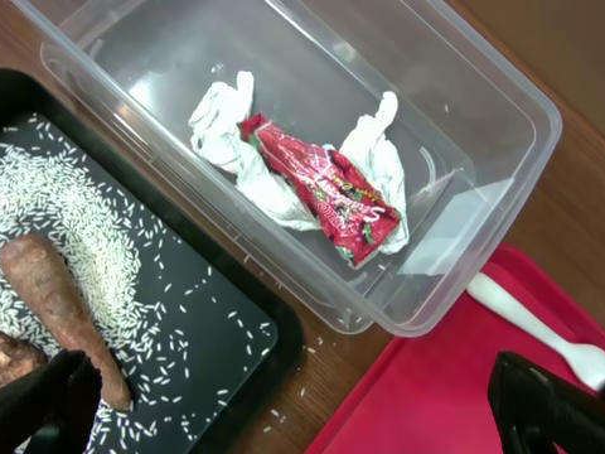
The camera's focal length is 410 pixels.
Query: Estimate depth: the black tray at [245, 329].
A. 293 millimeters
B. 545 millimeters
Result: A.
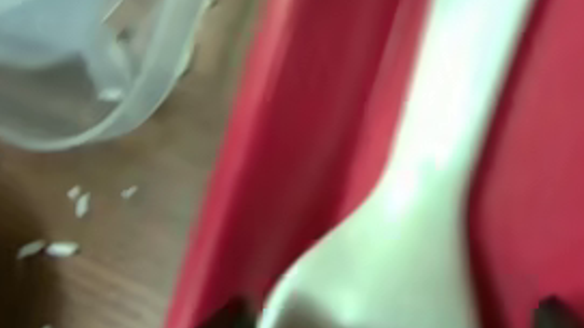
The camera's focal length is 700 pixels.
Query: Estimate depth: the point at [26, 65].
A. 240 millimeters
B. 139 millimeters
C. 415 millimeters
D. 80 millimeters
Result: B.
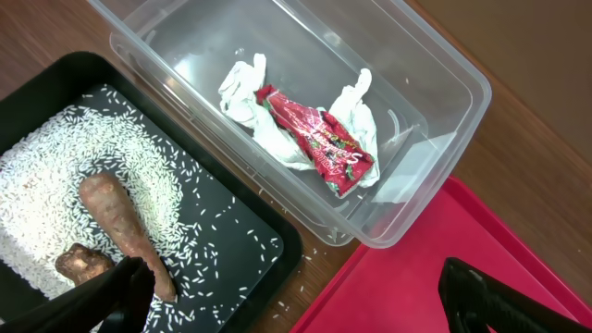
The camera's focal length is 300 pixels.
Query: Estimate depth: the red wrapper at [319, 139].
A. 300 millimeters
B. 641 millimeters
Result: A.
